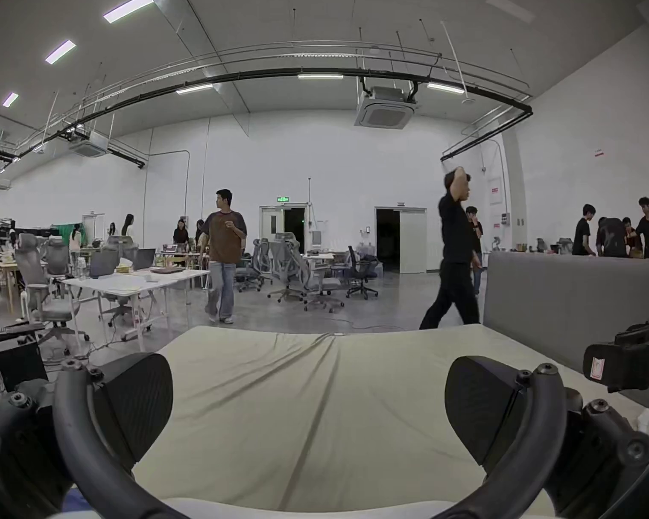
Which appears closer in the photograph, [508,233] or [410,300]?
[410,300]

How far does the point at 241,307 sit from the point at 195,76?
5.485 meters

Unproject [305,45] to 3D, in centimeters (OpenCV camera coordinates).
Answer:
(-31.8, -408.1, 343.3)

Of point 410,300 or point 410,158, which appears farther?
point 410,158

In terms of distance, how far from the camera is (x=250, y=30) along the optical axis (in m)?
3.156

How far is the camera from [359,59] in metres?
4.104

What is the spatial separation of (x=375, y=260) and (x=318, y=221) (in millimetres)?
2080

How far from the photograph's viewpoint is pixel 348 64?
4.328 meters

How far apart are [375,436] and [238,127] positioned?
27.405 feet

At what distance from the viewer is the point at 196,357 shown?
1.049 m

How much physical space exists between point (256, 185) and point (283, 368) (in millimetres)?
6797

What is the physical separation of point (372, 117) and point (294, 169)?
3.614 meters

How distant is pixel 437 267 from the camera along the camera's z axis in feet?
23.651

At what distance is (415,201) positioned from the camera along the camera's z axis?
7.033m

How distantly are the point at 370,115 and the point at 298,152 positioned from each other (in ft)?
11.920

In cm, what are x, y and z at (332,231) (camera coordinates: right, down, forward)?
(23.5, -83.1, 710.5)

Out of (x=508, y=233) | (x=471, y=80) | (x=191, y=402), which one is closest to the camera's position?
(x=191, y=402)

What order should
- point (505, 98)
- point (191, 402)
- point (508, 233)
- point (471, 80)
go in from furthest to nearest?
point (508, 233) > point (471, 80) > point (505, 98) > point (191, 402)

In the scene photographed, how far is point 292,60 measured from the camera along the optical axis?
4.211m

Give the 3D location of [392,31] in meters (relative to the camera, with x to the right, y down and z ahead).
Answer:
(1.436, -4.434, 3.228)

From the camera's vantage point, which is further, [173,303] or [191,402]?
[173,303]

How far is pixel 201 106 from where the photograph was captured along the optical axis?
19.402 feet

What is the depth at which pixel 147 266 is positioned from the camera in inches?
84.04
